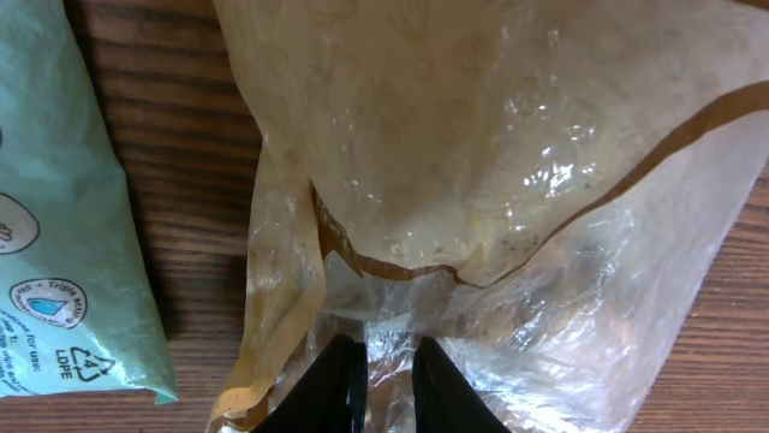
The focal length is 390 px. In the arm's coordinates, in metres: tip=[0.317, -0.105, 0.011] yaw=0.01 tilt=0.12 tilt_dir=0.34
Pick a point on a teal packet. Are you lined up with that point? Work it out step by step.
Teal packet: pixel (81, 330)
Spot straight below the gripper: (377, 325)
Error right in the picture ~ -0.063 m
Error up in the picture ~ 0.016 m
Picture right, in the arm's axes = (cos(yaw), sin(yaw)) = (cos(0.01), sin(0.01)) = (1.000, 0.010)
Picture up, in the arm's axes = (-sin(yaw), cos(yaw)) = (-0.010, 1.000)
Move = error right * picture right + error up * picture up = -0.063 * (1.000, 0.010) + 0.016 * (-0.010, 1.000) = (-0.063, 0.015) m
Goal = tip + move = (0.317, -0.105) + (-0.063, 0.015) = (0.254, -0.090) m
Length of the move = sqrt((-0.063)**2 + 0.015**2) = 0.065 m
Lined up (within 0.02 m)? 0.065 >= 0.02, so no
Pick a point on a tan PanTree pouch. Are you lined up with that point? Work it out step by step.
Tan PanTree pouch: pixel (517, 149)
Spot straight below the gripper: (377, 325)
Error right in the picture ~ 0.034 m
Error up in the picture ~ 0.047 m
Picture right, in the arm's axes = (cos(yaw), sin(yaw)) = (cos(0.01), sin(0.01)) = (1.000, 0.010)
Picture up, in the arm's axes = (-sin(yaw), cos(yaw)) = (-0.010, 1.000)
Move = error right * picture right + error up * picture up = 0.034 * (1.000, 0.010) + 0.047 * (-0.010, 1.000) = (0.034, 0.047) m
Goal = tip + move = (0.317, -0.105) + (0.034, 0.047) = (0.351, -0.058) m
Length of the move = sqrt(0.034**2 + 0.047**2) = 0.058 m
Lined up (within 0.02 m)? 0.058 >= 0.02, so no
